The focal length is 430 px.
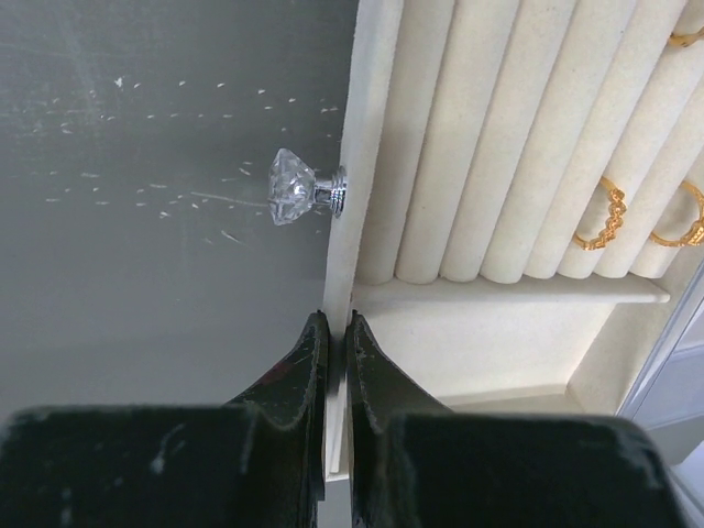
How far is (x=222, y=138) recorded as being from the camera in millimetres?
180

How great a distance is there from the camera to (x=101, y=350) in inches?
9.09

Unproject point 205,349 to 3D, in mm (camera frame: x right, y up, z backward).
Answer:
(-85, -47, -248)

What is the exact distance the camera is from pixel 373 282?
181 millimetres

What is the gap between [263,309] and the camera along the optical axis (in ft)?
0.789

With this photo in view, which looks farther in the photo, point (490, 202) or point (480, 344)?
point (480, 344)

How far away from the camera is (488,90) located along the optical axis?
158mm

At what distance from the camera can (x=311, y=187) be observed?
0.401 ft

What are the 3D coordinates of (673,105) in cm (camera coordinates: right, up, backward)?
(13.2, 6.7, -17.4)

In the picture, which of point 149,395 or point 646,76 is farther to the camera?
point 149,395

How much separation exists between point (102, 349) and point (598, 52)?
26.8 cm

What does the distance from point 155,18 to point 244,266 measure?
0.113 metres

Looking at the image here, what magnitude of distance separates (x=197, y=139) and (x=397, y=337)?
0.418ft

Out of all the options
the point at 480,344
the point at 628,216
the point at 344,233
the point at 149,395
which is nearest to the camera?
the point at 344,233

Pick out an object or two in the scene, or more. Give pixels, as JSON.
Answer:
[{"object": "crystal knob", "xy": [295, 195]}]

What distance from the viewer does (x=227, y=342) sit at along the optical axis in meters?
0.249

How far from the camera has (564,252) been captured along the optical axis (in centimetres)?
20.4

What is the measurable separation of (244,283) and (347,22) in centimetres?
13.2
